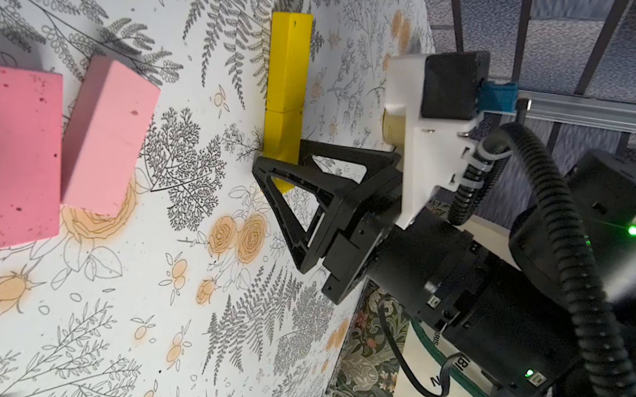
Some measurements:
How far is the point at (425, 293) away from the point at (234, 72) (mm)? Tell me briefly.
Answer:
166 mm
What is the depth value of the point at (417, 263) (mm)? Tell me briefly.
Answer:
245 mm or so.
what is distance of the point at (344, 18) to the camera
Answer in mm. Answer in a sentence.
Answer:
The camera is 350 mm from the point at (344, 18).
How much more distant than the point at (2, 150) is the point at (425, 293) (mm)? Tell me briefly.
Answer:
127 mm behind.
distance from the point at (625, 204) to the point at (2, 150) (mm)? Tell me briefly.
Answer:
Approximately 245 mm.
